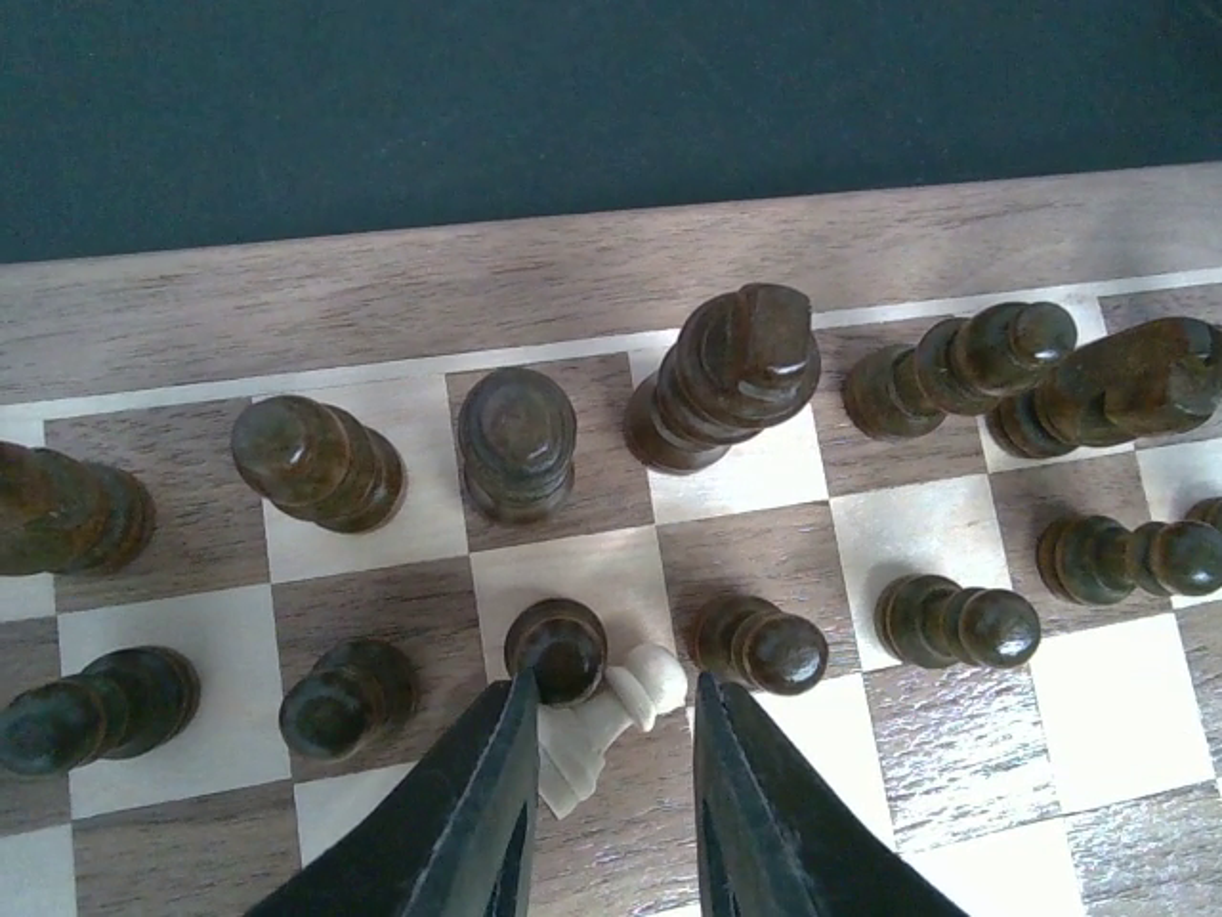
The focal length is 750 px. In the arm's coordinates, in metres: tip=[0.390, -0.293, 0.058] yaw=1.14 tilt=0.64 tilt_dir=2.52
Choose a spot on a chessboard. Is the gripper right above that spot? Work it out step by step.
Chessboard: pixel (1051, 788)
Spot straight below the gripper: (607, 707)
Offset right in the image ≈ 0.077 m
Offset up in the image ≈ -0.016 m
Image right, in the arm's axes = (cos(yaw), sin(yaw)) = (cos(1.14), sin(1.14)) = (0.418, 0.909)
Image up, in the arm's axes = (-sin(yaw), cos(yaw)) = (-0.909, 0.418)
Move = offset right * image right + offset up * image up = 0.077 * (0.418, 0.909) + (-0.016) * (-0.909, 0.418) = (0.047, 0.063) m
Target = tip + move = (0.390, -0.293) + (0.047, 0.063) = (0.437, -0.230) m
Length of the move = sqrt(0.047^2 + 0.063^2) = 0.079 m
Lined up (within 0.02 m)? 0.079 >= 0.02, so no
